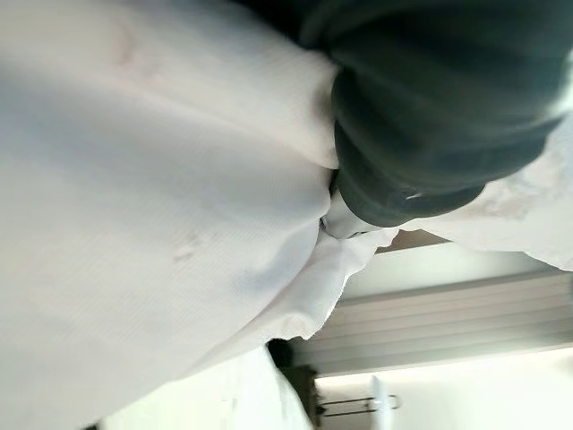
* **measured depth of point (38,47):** 0.085 m
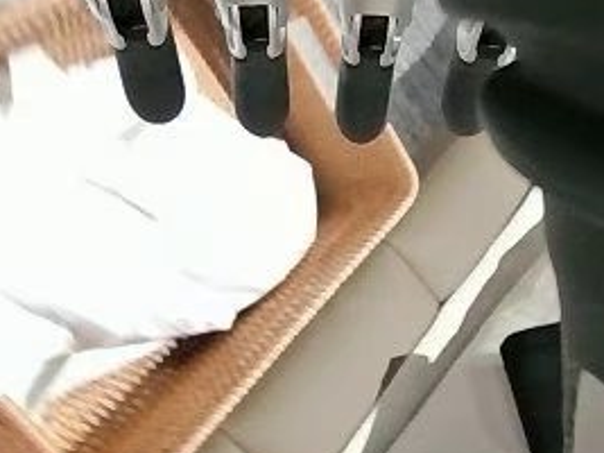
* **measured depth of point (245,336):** 0.536 m
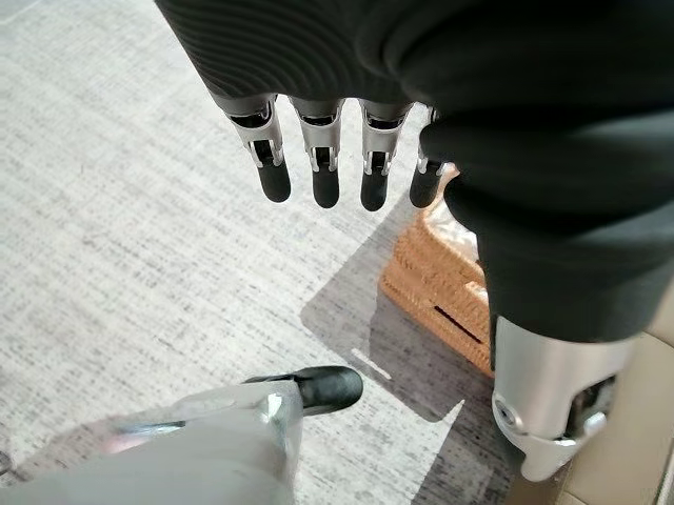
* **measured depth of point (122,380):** 0.491 m
